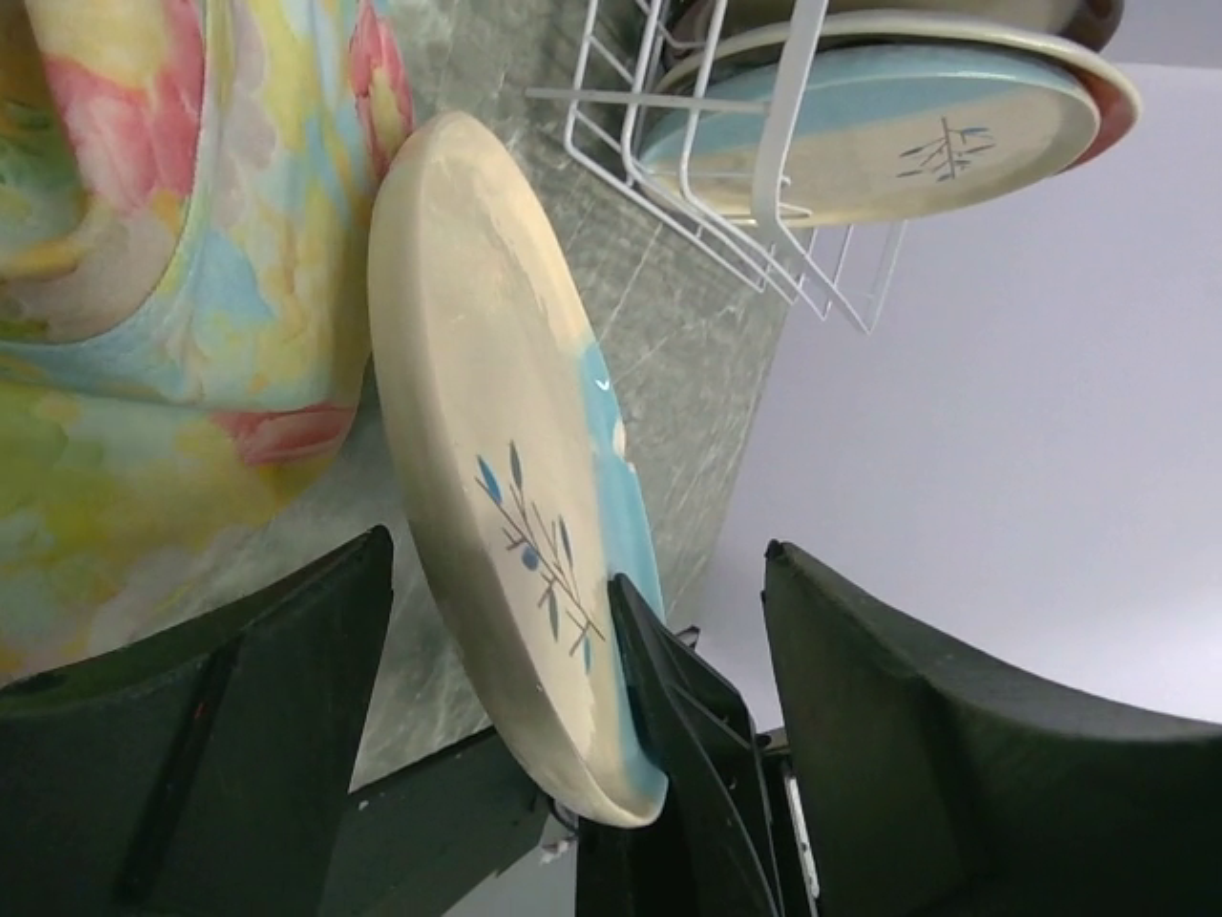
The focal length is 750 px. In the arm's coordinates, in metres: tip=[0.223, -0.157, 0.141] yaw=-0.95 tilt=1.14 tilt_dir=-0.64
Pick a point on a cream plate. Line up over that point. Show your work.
Cream plate: pixel (493, 383)
Spot straight below the gripper: (487, 520)
Gap right in the image ≈ 0.036 m
Gap up in the image ≈ 0.010 m
Image right, in the arm's axes = (cos(yaw), sin(yaw)) = (cos(-0.95), sin(-0.95)) = (0.582, -0.813)
Image up, in the arm's axes = (-sin(yaw), cos(yaw)) = (0.813, 0.582)
Move = gap right × image right + gap up × image up = 0.036 × (0.582, -0.813) + 0.010 × (0.813, 0.582) = (0.029, -0.023) m
Goal = tip + move = (0.223, -0.157) + (0.029, -0.023) = (0.252, -0.180) m
Length of the move = √(0.029² + (-0.023)²) = 0.037 m
Lined up before the move (within 0.02 m)? 0.037 ≥ 0.02, so no
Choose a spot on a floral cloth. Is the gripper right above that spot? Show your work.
Floral cloth: pixel (197, 148)
Spot straight below the gripper: (487, 520)
Gap right in the image ≈ -0.029 m
Gap up in the image ≈ 0.077 m
Image right, in the arm's axes = (cos(yaw), sin(yaw)) = (cos(-0.95), sin(-0.95)) = (0.582, -0.813)
Image up, in the arm's axes = (-sin(yaw), cos(yaw)) = (0.813, 0.582)
Move = gap right × image right + gap up × image up = -0.029 × (0.582, -0.813) + 0.077 × (0.813, 0.582) = (0.046, 0.068) m
Goal = tip + move = (0.223, -0.157) + (0.046, 0.068) = (0.269, -0.089) m
Length of the move = √(0.046² + 0.068²) = 0.082 m
Lined up (within 0.02 m)? 0.082 ≥ 0.02, so no
